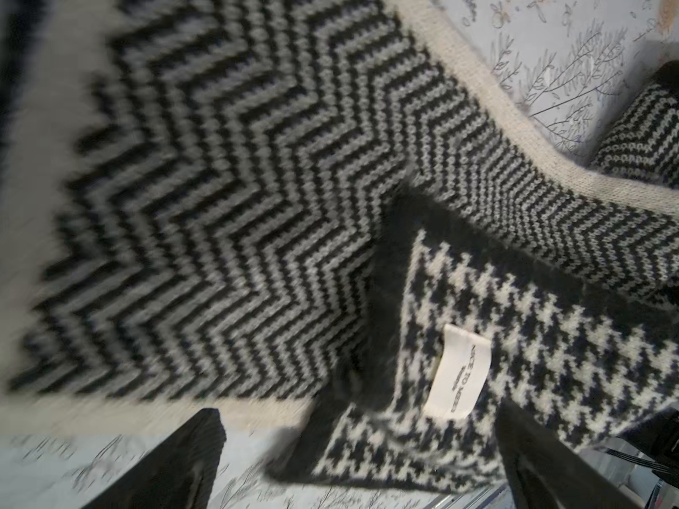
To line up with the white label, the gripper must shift right.
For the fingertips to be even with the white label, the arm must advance 0.056 m.
